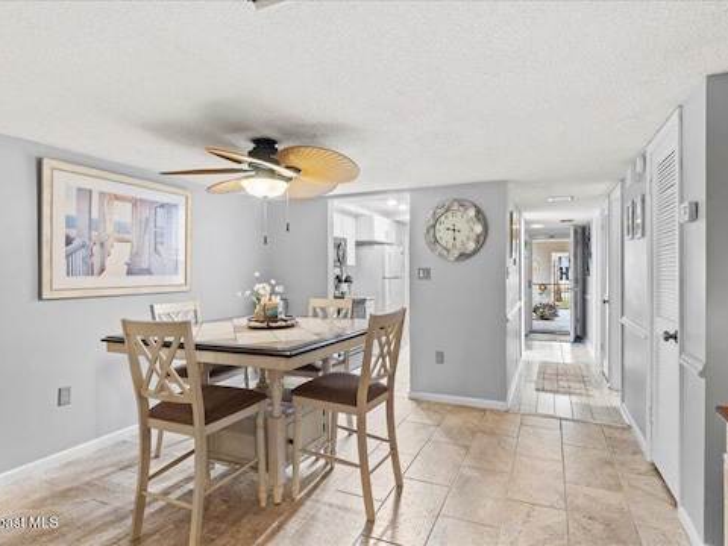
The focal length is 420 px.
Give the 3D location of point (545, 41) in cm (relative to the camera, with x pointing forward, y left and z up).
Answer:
(153, -66, 85)

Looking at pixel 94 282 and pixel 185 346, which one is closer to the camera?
pixel 185 346

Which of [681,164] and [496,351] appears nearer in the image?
[681,164]

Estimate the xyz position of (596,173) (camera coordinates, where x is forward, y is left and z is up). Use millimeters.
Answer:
(3517, -1972, 839)

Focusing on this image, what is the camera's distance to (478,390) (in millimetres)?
3936

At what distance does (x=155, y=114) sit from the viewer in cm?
229

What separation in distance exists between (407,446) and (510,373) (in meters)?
1.62

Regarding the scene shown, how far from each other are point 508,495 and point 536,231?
7.21 m

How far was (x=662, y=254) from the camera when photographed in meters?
2.42

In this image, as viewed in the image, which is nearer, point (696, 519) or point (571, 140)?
point (696, 519)

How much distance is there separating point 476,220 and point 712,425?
2.49 metres

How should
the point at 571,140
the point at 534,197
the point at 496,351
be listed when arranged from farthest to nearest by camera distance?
the point at 534,197 > the point at 496,351 > the point at 571,140

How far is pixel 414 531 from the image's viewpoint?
2051 millimetres

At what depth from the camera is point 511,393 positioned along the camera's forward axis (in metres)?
4.21

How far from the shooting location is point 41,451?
2803mm

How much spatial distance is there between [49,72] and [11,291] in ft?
5.04

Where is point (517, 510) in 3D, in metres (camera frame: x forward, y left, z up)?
(2.21, -0.82, -1.26)

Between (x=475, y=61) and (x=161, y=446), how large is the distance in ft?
10.1

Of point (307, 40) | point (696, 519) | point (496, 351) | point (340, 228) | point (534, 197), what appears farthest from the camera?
point (340, 228)

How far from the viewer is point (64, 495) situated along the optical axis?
2.46 metres

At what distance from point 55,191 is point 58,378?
1253mm

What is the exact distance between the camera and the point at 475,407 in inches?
154

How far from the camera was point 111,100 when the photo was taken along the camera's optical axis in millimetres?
2124
